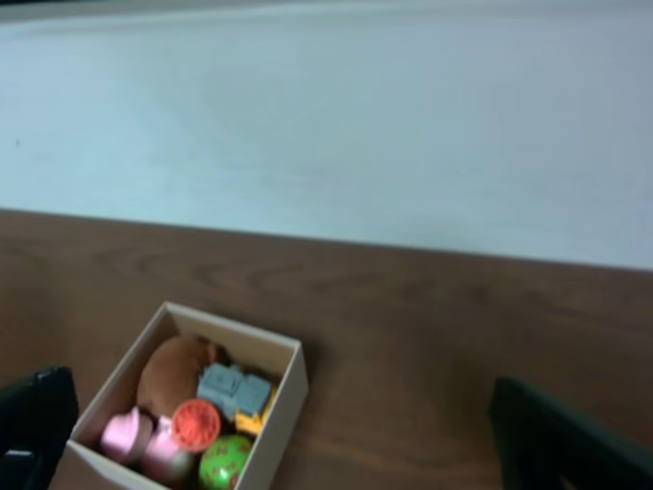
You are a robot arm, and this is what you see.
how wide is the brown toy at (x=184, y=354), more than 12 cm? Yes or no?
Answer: no
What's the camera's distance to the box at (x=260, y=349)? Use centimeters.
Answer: 53.2 cm
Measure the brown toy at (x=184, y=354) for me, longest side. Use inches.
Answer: 4.0 in
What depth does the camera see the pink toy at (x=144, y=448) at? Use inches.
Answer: 18.8 in
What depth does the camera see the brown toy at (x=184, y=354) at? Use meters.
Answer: 0.518 m
